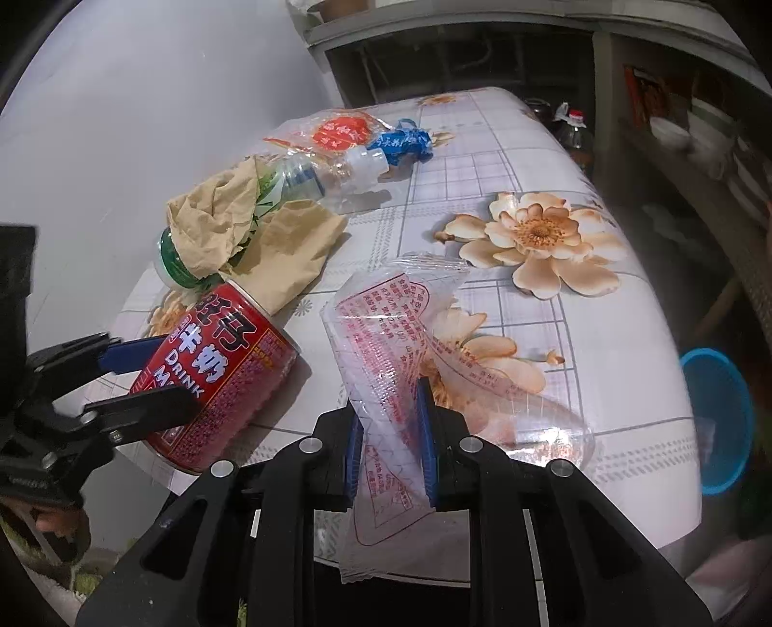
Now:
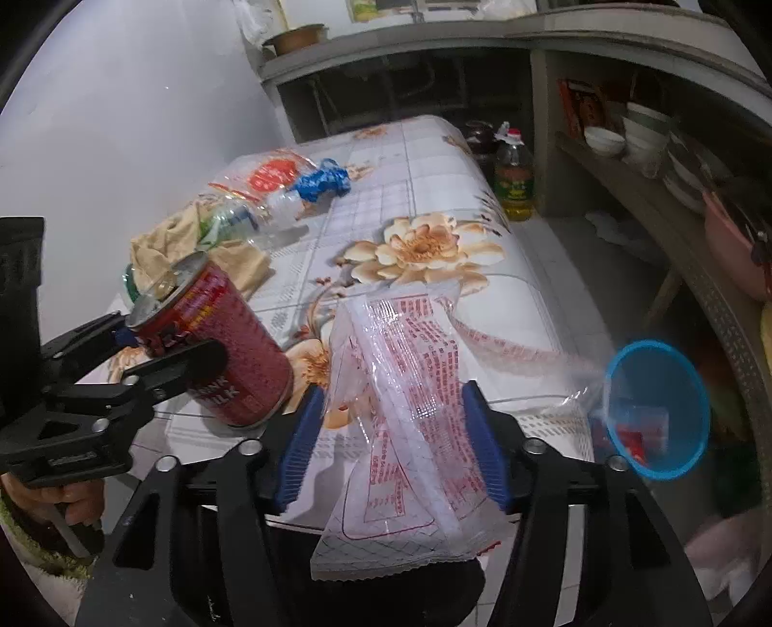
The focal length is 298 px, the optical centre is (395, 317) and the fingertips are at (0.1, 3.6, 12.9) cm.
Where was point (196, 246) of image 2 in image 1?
[254, 206]
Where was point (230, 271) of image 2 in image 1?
[295, 237]
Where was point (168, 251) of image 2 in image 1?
[217, 212]
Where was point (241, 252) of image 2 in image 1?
[310, 215]
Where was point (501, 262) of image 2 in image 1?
[625, 259]
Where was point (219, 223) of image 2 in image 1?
[283, 180]
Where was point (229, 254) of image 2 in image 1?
[295, 217]
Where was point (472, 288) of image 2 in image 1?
[606, 287]
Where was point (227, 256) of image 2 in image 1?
[291, 220]
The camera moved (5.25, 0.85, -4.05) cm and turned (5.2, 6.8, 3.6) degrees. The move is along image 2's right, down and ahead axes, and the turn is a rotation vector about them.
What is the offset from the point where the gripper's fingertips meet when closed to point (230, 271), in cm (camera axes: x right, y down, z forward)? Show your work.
In image 1: (295, 237)
Lens distortion: too large to triangulate
Depth ~ 25.1 cm
Right of the camera ~ -15.8 cm
Down from the camera ~ -4.4 cm
Offset = (right, down, depth) - fingertips = (-15.8, -4.4, 25.1) - (0.1, 3.6, 12.9) = (-15.9, -8.0, 12.2) cm
Between the fingers? no
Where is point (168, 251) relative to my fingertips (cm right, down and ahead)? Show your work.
In image 1: (217, 212)
Lens distortion: too large to triangulate
Depth ~ 22.7 cm
Right of the camera ~ -22.5 cm
Down from the camera ~ -6.6 cm
Offset = (right, down, depth) - fingertips = (-22.5, -6.6, 22.7) - (0.1, 3.6, 12.9) = (-22.6, -10.2, 9.8) cm
Between the fingers? no
